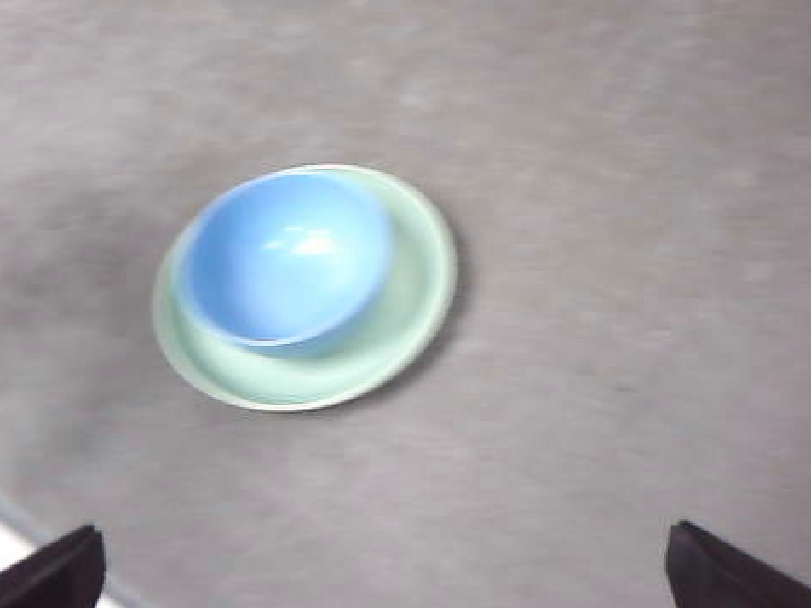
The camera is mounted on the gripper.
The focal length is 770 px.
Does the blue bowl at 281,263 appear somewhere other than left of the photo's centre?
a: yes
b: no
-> b: no
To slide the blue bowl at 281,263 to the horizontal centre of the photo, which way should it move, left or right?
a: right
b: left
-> a: right
